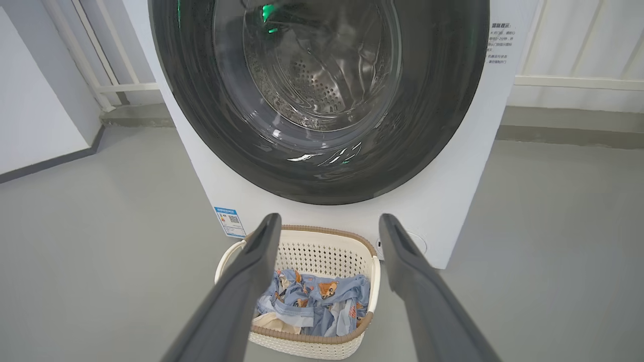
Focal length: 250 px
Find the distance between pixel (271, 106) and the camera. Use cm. approx. 46.0 centimeters
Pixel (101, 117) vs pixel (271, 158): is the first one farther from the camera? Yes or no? yes
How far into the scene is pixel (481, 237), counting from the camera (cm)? approx. 63.1 centimeters
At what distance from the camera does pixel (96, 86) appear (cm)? approx. 137.3 centimeters
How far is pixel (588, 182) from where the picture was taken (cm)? approx. 76.7 centimeters
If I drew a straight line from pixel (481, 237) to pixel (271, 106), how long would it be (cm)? approx. 60.1 centimeters
